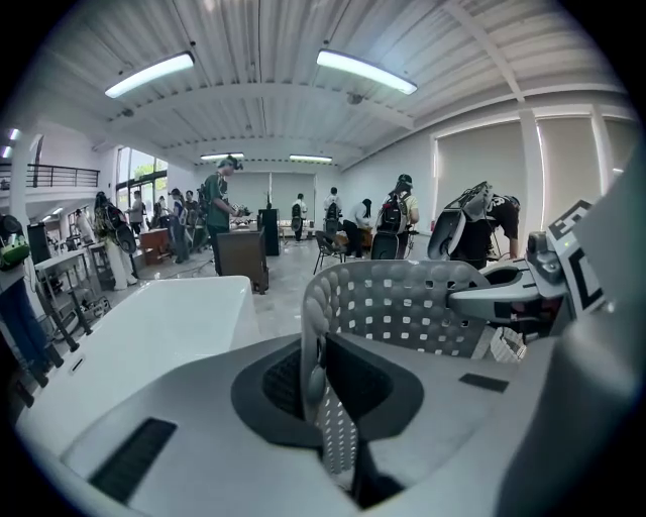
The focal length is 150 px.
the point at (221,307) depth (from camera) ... 0.59 m
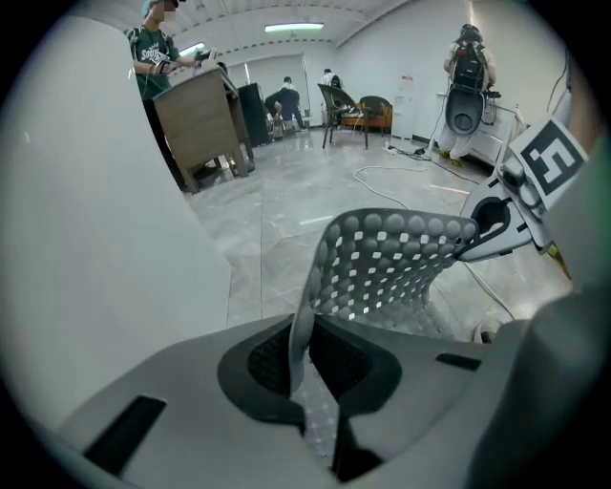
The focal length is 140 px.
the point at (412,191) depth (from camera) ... 0.57 m
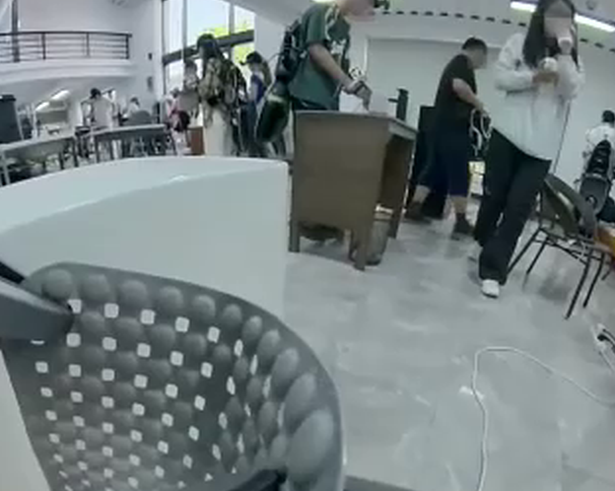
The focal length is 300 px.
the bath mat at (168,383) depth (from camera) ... 0.16 m
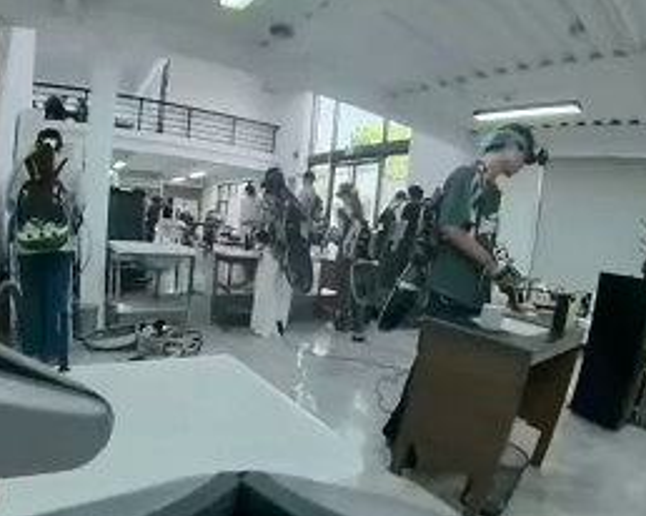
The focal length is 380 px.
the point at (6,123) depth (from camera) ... 2.53 m
